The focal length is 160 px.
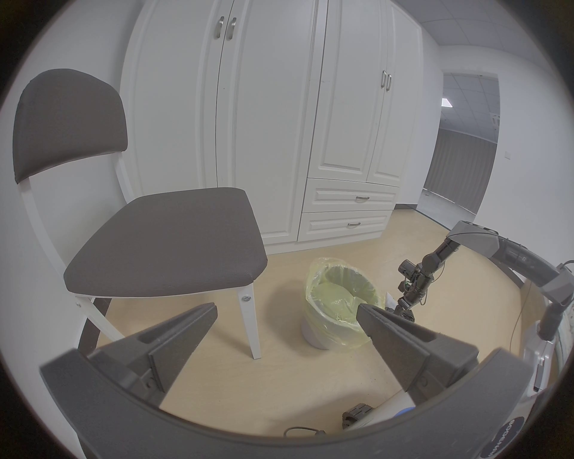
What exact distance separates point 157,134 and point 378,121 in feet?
3.375

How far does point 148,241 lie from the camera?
20.4 centimetres

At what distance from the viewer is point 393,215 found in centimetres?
176.8

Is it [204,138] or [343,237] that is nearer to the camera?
[204,138]

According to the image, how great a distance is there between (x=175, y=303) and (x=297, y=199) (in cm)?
73.4

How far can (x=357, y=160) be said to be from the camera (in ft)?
2.442

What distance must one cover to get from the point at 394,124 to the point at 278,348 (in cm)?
125.4

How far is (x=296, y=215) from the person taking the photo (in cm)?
79.8

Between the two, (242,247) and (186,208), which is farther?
(186,208)

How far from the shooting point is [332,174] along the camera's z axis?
740 mm

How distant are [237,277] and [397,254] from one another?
1226 mm

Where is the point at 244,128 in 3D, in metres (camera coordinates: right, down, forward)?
(-0.161, -0.385, 0.513)

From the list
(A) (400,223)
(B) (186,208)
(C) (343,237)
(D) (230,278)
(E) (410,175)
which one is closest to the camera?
(D) (230,278)

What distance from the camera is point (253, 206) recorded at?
0.699 meters

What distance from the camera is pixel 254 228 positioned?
0.902ft

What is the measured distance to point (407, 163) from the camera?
0.878 metres

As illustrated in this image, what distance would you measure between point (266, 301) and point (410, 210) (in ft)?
8.584

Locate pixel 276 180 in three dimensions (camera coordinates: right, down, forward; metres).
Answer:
(-0.042, -0.219, 0.669)

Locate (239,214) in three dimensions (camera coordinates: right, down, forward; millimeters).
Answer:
(-97, -32, 310)

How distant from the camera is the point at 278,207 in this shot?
741 mm

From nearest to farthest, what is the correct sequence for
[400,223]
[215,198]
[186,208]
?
[186,208], [215,198], [400,223]

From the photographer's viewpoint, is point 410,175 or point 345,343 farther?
point 410,175

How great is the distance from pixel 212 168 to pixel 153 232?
0.410 m
